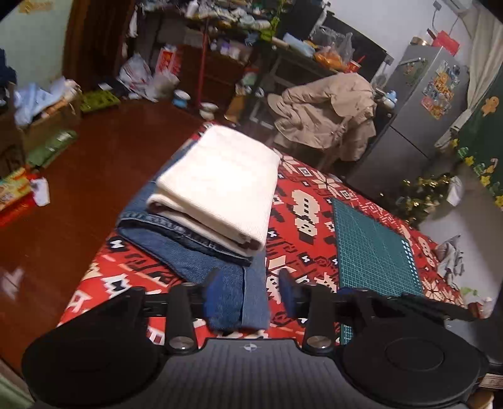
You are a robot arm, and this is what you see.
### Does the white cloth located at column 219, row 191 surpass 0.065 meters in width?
yes

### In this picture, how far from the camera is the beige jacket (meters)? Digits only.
1.005

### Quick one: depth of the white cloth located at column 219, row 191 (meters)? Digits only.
0.275

